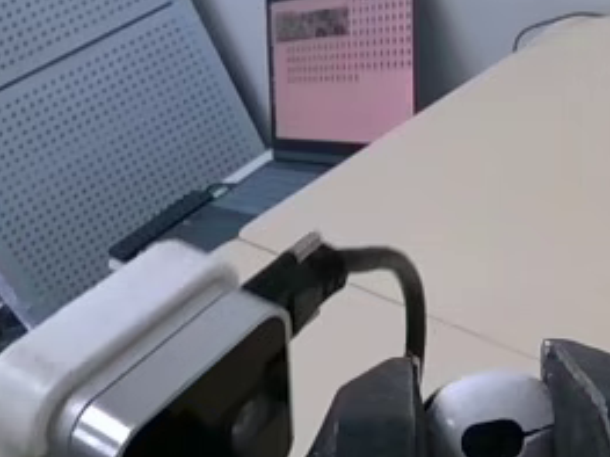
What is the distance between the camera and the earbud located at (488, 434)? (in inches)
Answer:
around 3.7 inches
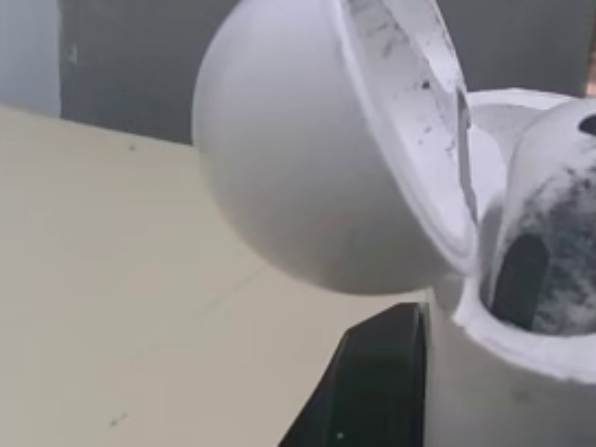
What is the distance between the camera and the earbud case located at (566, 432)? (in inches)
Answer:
around 2.2 inches
